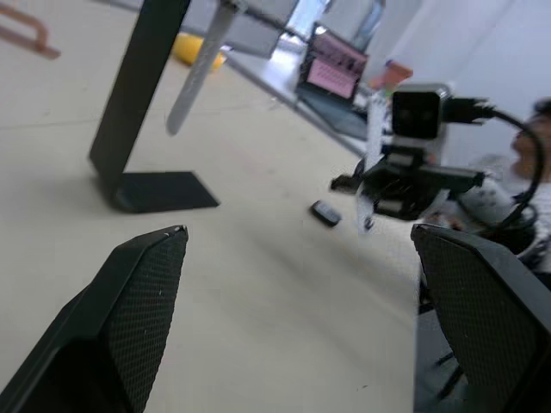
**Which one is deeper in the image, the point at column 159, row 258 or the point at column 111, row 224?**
Farther: the point at column 111, row 224

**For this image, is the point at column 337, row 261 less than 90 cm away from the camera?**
yes

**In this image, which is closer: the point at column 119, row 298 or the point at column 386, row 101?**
The closer one is the point at column 119, row 298.

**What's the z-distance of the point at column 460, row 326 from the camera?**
Its depth is about 7.8 cm.

